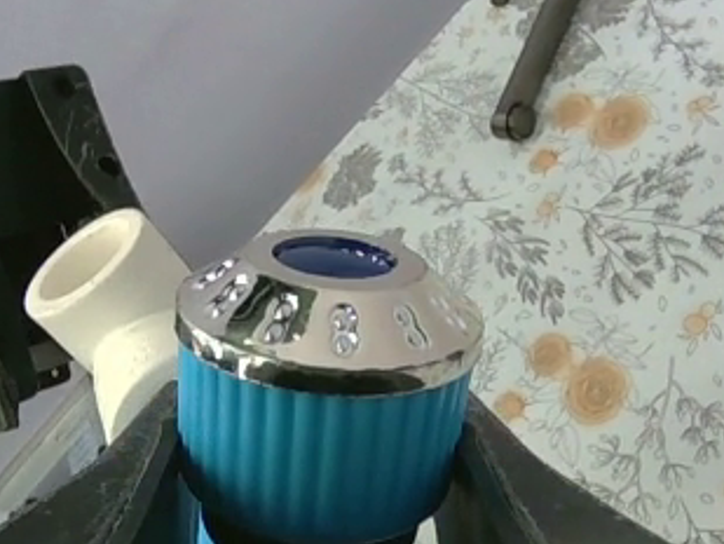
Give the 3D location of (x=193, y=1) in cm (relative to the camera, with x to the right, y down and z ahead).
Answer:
(-13.4, -21.4, 72.8)

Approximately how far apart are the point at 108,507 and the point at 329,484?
0.96 inches

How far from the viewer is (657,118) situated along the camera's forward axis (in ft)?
1.885

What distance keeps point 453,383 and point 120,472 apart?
4.0 centimetres

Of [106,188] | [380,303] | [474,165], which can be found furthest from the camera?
[474,165]

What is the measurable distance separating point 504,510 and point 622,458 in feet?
1.384

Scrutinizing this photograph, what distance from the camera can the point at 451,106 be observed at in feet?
2.312

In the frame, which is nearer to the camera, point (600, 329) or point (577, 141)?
point (600, 329)

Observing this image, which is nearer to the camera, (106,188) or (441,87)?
(106,188)

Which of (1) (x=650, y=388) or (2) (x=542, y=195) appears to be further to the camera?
(2) (x=542, y=195)

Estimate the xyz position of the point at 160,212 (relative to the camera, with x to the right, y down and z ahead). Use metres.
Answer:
(-0.181, -0.053, 0.819)

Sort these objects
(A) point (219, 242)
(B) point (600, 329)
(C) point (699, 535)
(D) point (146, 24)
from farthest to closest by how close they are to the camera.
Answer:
(A) point (219, 242) > (D) point (146, 24) > (B) point (600, 329) > (C) point (699, 535)

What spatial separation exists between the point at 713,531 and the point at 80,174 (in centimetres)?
34.0

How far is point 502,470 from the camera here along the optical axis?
104mm

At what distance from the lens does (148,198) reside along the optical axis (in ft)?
2.650

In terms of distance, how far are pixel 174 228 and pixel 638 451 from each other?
49.0 cm

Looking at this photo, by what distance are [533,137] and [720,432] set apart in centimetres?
25.3

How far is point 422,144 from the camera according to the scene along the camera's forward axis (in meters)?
0.708

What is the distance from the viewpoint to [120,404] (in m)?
0.186

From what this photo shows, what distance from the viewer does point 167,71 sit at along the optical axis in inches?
29.53

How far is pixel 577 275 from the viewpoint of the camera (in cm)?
56.1

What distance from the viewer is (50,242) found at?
0.292 meters

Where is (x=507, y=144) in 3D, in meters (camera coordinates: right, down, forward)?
(0.101, -0.089, 0.649)
